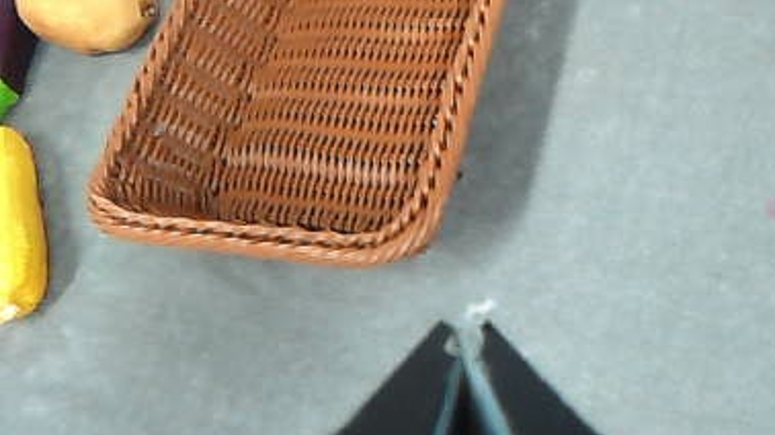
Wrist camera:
so is the brown woven basket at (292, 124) left of the tool tip or what
Yes or no?

yes

How far do the fingertips need to slide left or right to match up with the yellow vegetable at (1, 224), in m? Leave out the unit. Positive means left.

0.255

Along the gripper's axis, how far is the brown woven basket ahead of the jaws, in m? Leave out the unit.

0.363

